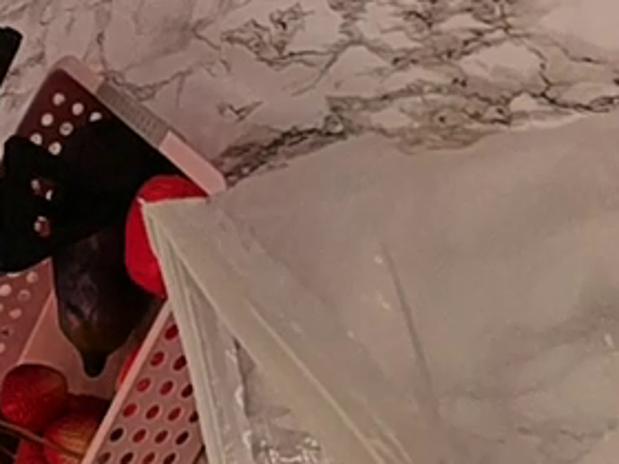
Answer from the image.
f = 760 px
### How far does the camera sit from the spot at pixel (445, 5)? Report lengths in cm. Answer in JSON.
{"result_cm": 39.6}

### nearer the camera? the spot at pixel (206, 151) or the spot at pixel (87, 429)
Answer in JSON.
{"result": "spot at pixel (87, 429)"}

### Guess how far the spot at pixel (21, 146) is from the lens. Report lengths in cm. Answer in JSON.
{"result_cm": 37.1}

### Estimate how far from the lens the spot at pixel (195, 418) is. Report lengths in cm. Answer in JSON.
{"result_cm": 38.3}

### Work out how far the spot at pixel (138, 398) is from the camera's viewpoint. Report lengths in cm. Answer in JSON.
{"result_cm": 34.5}

